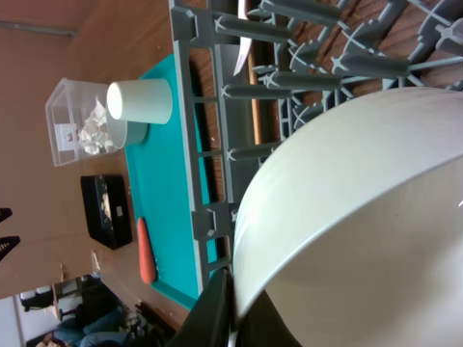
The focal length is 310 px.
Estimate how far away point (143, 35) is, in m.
0.583
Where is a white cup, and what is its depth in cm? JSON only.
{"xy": [141, 96], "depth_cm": 47.2}
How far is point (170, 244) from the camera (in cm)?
58.4
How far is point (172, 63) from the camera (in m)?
0.490
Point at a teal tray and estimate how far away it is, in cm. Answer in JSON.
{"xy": [155, 157], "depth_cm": 59.0}
